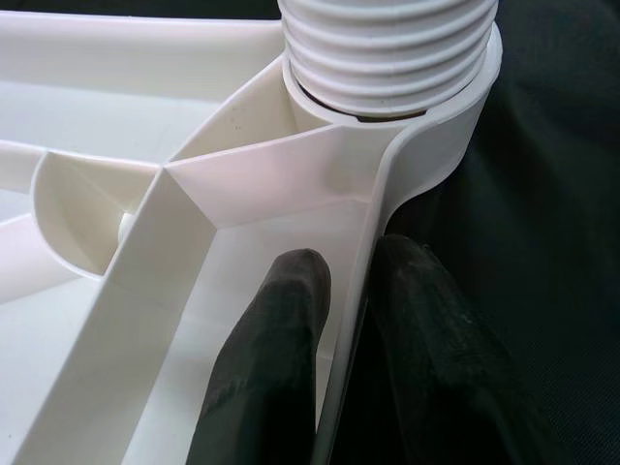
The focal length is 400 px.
<question>Camera distance of point (542, 337)?</question>
<answer>106 millimeters</answer>
<question>Can you estimate how far point (312, 196) is from point (164, 407)?</question>
<answer>84 millimeters</answer>
<question>Say whether point (169, 113) is located less than 470 millimeters from the camera that shot this.</question>
<answer>Yes</answer>
<question>Depth check: which is nearer the camera, point (273, 325) or point (545, 328)?</question>
<answer>Point (273, 325)</answer>
<question>I'd like the distance from the camera to point (602, 87).</question>
<answer>140 millimeters</answer>
<question>Does the gap between the lens and point (164, 407) exceed 180 millimeters?</question>
<answer>No</answer>
